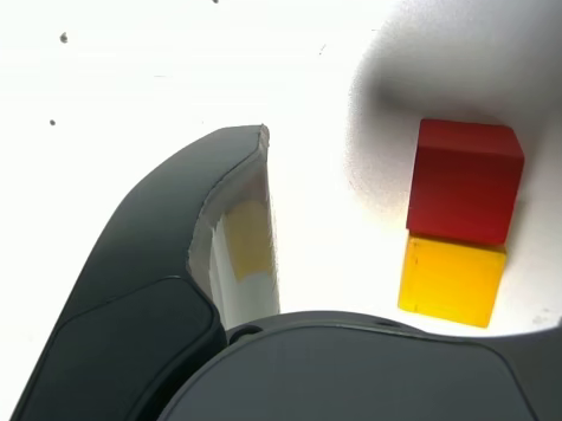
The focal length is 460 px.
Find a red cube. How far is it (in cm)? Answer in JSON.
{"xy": [469, 164], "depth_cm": 18.2}
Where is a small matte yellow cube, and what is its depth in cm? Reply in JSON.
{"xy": [450, 278], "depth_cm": 20.3}
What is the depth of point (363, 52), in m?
0.218
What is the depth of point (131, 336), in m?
0.066
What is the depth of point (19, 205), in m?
0.342
